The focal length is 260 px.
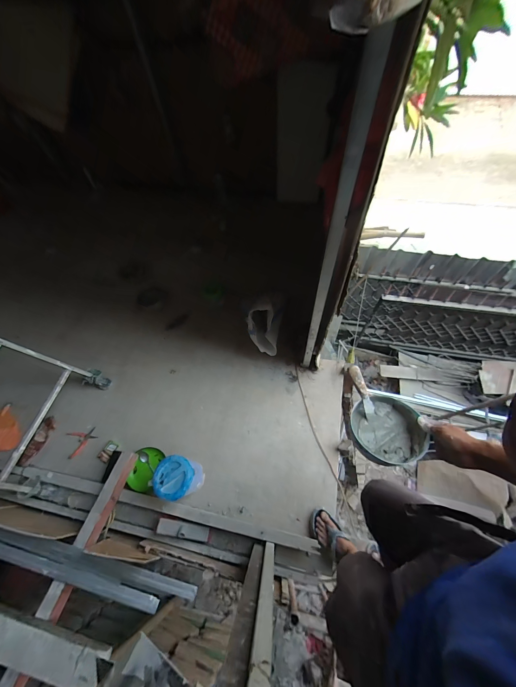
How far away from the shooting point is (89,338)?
5.594 ft

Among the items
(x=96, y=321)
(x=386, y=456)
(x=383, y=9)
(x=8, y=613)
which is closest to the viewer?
(x=383, y=9)

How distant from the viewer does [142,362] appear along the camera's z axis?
155.5 cm

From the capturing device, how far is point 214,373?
1.52 m

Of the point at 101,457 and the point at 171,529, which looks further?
the point at 101,457

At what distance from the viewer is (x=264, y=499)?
119.7cm

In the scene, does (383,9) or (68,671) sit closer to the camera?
(383,9)

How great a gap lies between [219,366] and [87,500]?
89.4 centimetres

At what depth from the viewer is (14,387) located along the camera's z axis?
152.4 centimetres

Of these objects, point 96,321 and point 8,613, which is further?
point 96,321

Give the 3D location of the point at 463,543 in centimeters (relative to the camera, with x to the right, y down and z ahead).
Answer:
(39.8, 38.9, 50.2)

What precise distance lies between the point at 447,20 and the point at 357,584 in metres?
2.50

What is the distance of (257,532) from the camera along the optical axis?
107.3cm

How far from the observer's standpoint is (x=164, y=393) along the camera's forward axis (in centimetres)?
146.0

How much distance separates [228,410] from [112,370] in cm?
73.5

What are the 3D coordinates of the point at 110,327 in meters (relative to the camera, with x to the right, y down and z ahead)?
(-0.982, -0.110, 1.727)

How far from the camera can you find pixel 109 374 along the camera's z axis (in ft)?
4.94

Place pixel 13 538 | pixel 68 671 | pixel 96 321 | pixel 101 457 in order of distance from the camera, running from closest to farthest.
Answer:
pixel 68 671 → pixel 13 538 → pixel 101 457 → pixel 96 321

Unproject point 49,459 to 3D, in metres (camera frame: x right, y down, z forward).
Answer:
(-1.043, 0.579, 1.295)

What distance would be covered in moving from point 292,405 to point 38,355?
1233 mm

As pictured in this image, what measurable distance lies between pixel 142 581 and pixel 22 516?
62.8 cm

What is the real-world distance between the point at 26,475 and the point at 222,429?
37.33 inches

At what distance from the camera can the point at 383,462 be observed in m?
0.59
